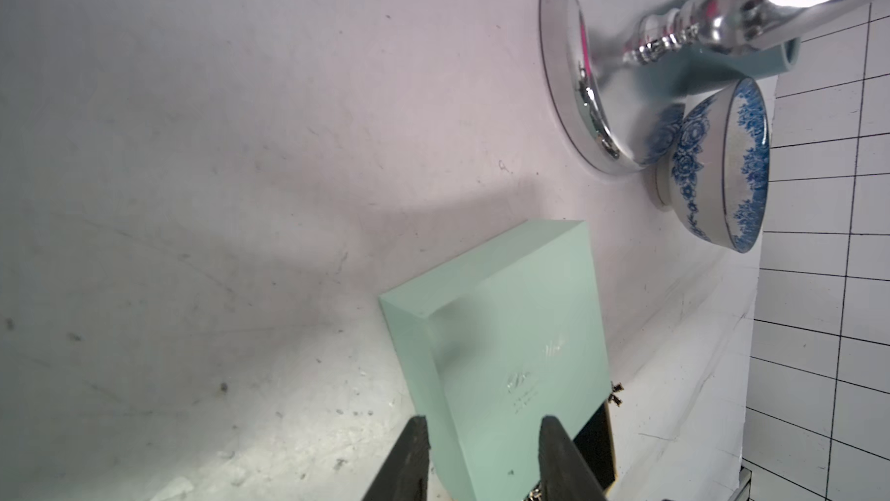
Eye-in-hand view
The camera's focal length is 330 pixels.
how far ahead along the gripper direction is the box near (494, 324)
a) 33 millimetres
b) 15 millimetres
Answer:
a) 33 millimetres
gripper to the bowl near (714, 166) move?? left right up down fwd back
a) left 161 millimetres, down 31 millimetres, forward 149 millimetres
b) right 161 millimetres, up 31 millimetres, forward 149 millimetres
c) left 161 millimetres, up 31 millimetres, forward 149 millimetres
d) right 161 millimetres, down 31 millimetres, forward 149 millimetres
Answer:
b) right 161 millimetres, up 31 millimetres, forward 149 millimetres
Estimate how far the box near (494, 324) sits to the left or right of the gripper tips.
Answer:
right 11 millimetres
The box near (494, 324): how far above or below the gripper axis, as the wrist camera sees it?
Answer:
up 7 millimetres
